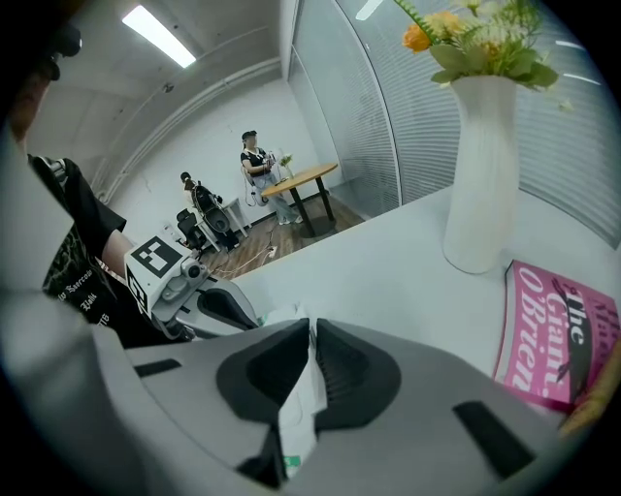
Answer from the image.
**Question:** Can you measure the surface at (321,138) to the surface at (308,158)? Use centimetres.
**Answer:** About 81 centimetres.

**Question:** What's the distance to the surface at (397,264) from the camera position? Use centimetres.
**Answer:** About 22 centimetres.

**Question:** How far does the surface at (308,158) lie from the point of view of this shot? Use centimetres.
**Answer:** About 269 centimetres.

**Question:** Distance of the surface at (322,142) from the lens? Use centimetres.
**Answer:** About 200 centimetres.

